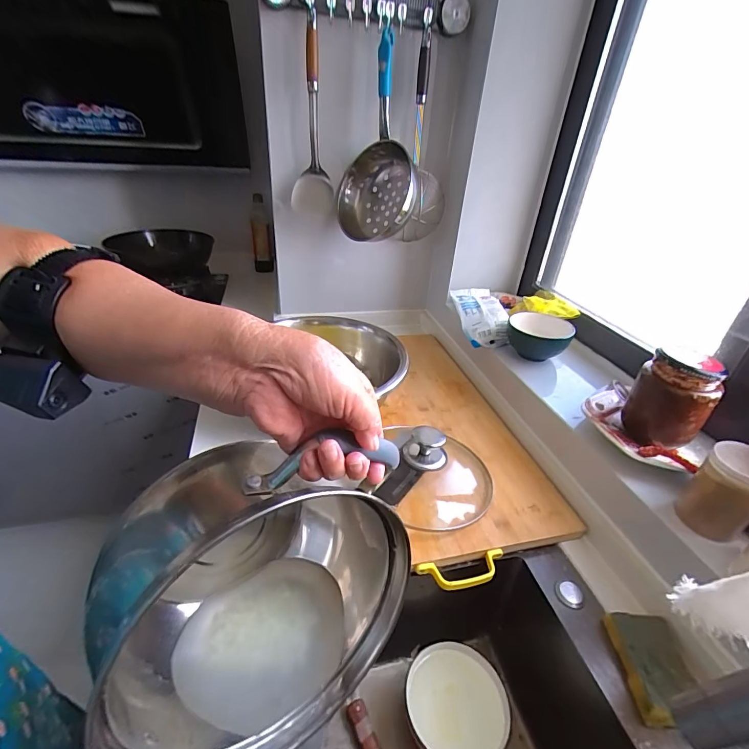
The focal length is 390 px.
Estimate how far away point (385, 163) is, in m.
0.734
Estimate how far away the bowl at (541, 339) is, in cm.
79.6
